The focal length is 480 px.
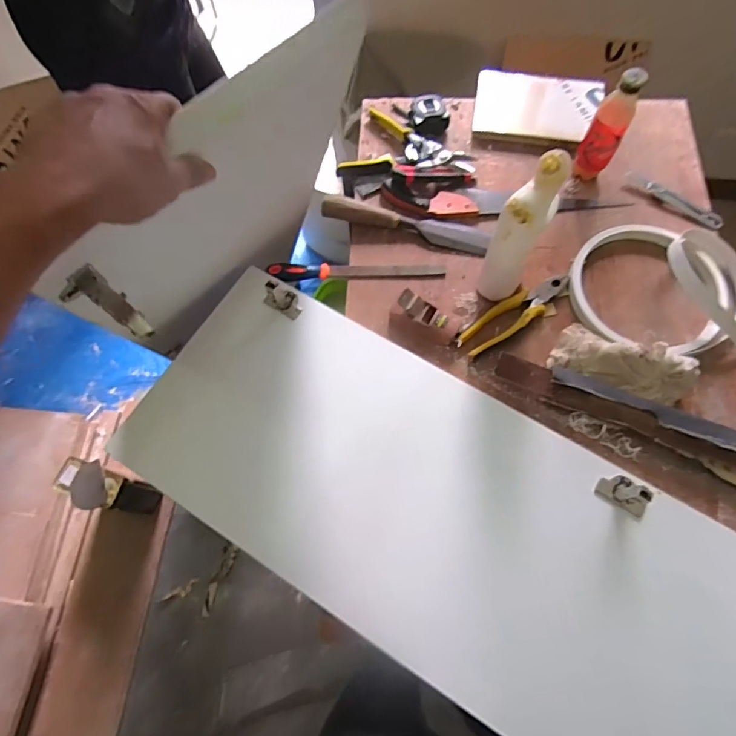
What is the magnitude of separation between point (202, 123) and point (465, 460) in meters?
0.498

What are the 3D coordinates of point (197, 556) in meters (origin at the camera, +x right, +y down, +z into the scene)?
(-0.487, 0.539, 1.360)

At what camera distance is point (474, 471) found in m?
0.647

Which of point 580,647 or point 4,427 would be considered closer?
point 580,647

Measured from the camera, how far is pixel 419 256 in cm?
79.4

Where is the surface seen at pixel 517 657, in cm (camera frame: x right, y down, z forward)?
(18.5, 35.9, 59.0)

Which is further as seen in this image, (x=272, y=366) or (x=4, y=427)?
(x=4, y=427)

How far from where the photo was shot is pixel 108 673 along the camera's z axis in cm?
127.8

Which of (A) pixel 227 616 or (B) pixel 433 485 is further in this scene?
(A) pixel 227 616

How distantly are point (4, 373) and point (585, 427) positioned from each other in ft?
5.741

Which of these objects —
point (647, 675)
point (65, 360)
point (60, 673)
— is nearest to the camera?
point (647, 675)

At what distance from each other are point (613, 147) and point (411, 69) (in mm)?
798

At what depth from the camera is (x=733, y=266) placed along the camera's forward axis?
2.465 ft

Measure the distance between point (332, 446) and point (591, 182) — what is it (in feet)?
2.108

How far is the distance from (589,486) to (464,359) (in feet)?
0.797

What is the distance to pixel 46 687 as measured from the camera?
49.38 inches

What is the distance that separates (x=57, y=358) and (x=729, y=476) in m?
1.811

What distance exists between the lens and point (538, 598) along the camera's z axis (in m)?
0.607

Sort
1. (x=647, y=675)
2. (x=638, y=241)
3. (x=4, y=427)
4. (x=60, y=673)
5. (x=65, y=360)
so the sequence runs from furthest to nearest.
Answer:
(x=65, y=360)
(x=4, y=427)
(x=60, y=673)
(x=638, y=241)
(x=647, y=675)

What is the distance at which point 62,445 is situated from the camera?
4.674 feet

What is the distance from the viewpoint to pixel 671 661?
580mm

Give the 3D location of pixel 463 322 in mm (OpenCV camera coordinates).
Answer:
(148, -71, 736)

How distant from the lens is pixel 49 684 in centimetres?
125.6
